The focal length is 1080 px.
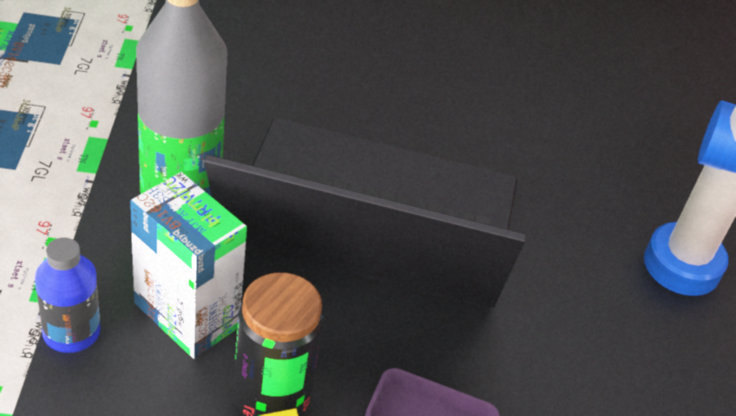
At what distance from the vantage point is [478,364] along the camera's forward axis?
44.55 inches

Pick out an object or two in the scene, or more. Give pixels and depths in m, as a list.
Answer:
- bottle (68, 297): 1.016 m
- box (187, 263): 0.996 m

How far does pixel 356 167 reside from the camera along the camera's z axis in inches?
51.10

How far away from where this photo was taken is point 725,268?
1231 mm

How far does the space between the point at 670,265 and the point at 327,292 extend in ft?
1.275

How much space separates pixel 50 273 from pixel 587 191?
66.0 centimetres

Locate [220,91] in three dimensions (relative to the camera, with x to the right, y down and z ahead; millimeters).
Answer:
(-147, -116, 1074)

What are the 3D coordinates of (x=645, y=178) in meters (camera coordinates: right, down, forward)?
(0.351, -0.037, 1.370)

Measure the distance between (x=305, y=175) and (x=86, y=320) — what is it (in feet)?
1.095

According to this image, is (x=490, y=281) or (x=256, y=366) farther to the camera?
(x=490, y=281)

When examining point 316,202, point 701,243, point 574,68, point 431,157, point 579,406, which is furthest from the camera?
point 574,68

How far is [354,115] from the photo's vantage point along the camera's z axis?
138.2cm

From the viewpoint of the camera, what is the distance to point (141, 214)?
101.7 centimetres

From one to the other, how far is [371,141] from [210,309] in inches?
14.48

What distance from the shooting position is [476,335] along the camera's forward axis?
1.158m

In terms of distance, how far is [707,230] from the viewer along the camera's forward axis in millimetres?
1184

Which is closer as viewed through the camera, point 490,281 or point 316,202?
point 316,202

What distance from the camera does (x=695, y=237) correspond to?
1197 millimetres
